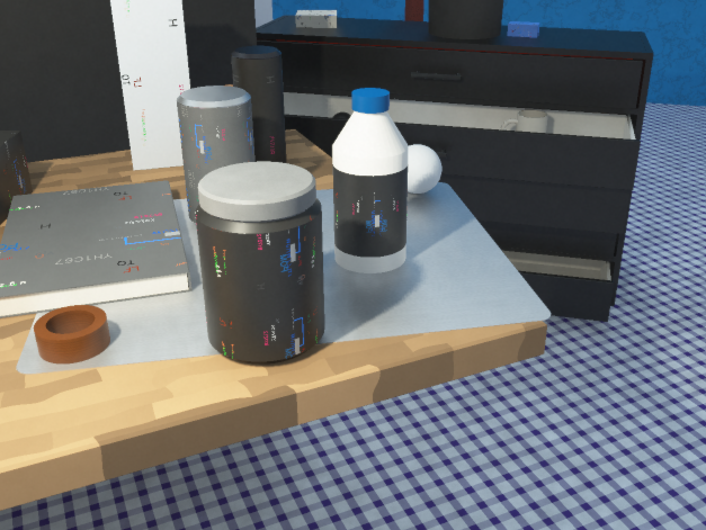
[request] Say how far the bottle seen at 369,187 is from the surface at 382,167. Give it in cm.
[reply] 1.9
[request] Is distance camera to the ball seen at 422,169 smaller than 130 cm?
[reply] yes
[request] As seen in the photo, which lies farther from the camera: the bottle seen at 369,187 or the can seen at 266,98?
[reply] can
[request] Is the surface at 506,118 at less than 400 cm from the camera?
[reply] yes
[request] In this picture, how far from the camera is the surface at 255,200? Give it in cm.
[reply] 47.6
[request] Quick one: the surface at 592,87 or the surface at 496,351, which is farther out from the camera?
[reply] surface at 592,87
